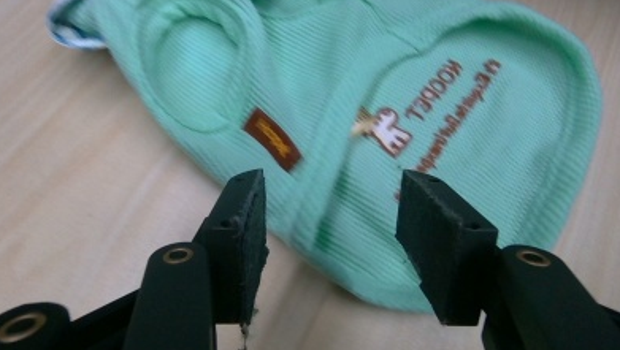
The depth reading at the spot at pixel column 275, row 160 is 15 centimetres.
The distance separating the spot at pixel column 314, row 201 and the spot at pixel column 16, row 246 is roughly 13 centimetres.
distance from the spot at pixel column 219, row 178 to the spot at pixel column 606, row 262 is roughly 17 centimetres
